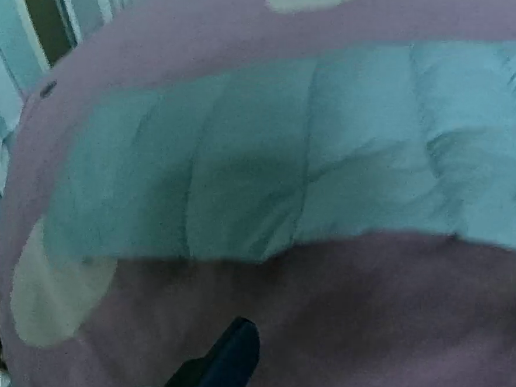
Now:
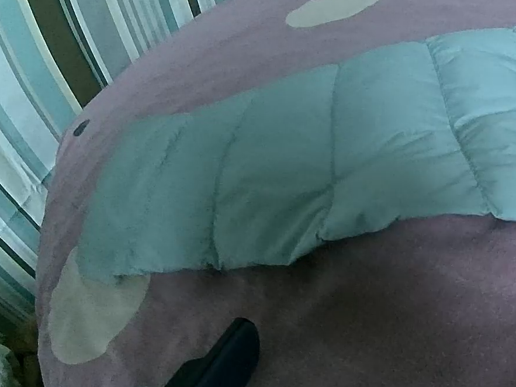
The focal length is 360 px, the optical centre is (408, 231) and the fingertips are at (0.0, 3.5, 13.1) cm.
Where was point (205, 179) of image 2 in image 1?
[178, 164]
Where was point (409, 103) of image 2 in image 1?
[385, 108]
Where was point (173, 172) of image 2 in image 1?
[145, 152]
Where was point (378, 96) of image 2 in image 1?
[355, 97]
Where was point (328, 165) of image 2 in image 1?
[301, 164]
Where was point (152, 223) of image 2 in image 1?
[122, 205]
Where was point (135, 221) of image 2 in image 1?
[105, 201]
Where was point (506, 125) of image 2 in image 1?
[476, 143]
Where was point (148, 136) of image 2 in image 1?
[120, 109]
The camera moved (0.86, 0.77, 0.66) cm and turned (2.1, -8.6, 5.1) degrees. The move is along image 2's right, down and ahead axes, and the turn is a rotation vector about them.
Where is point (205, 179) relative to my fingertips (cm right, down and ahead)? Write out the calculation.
Match in image 1: (178, 164)
Lens distortion: too large to triangulate
Depth by eye ~ 14.6 cm
Right of the camera ~ -9.4 cm
Down from the camera ~ -2.4 cm
Offset = (right, down, depth) - fingertips = (-9.4, -2.4, 14.6) - (0.0, 3.5, 13.1) = (-9.4, -5.9, 1.5) cm
Between the fingers? no
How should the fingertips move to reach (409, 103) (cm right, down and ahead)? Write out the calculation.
Match in image 1: (385, 108)
Lens distortion: too large to triangulate
Depth by eye ~ 15.5 cm
Right of the camera ~ 0.1 cm
Down from the camera ~ -5.8 cm
Offset = (right, down, depth) - fingertips = (0.1, -5.8, 15.5) - (0.0, 3.5, 13.1) = (0.1, -9.3, 2.4) cm
Between the fingers? no
